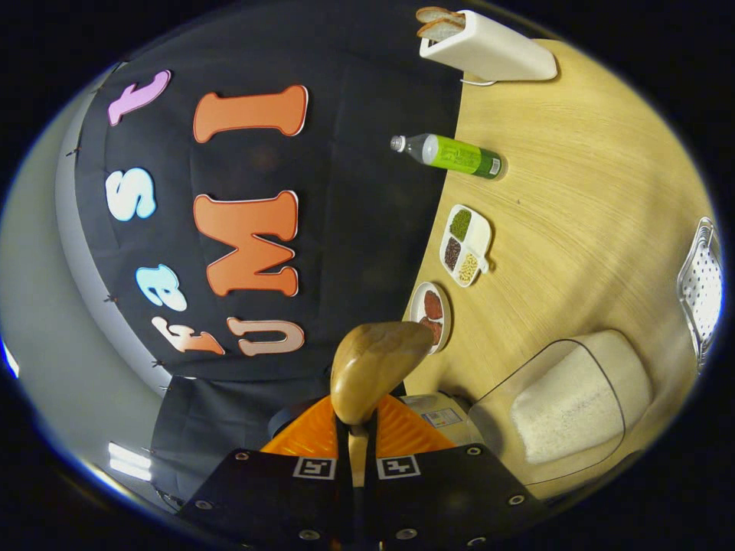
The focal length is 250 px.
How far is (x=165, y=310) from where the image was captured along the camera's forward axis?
74.9 cm

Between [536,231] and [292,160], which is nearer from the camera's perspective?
[536,231]

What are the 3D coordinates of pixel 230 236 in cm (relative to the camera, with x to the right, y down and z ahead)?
(-38.7, -12.7, 61.9)

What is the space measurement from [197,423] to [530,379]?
1.414 metres

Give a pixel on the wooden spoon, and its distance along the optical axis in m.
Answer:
(378, 367), 0.089 m

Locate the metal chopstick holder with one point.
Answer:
(700, 287)

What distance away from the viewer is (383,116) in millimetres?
476

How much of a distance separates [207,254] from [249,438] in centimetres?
95.0

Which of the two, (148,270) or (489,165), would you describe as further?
(148,270)

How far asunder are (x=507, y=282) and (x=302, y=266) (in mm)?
554

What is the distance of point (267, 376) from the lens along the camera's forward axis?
43.63 inches

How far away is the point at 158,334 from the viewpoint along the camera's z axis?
834 mm

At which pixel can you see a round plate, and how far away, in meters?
[431, 306], 0.659 meters

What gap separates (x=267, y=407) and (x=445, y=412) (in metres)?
0.975

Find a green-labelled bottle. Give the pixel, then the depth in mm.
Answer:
[451,155], 323 mm

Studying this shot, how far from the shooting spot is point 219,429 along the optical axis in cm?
82.2

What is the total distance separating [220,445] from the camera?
2.443 feet

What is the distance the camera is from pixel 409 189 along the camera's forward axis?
23.98 inches

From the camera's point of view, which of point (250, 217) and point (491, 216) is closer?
point (491, 216)

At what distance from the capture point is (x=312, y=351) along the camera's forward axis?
1007 millimetres

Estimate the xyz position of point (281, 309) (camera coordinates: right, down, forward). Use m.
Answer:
(-0.300, 0.135, 0.823)

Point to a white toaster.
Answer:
[485, 50]
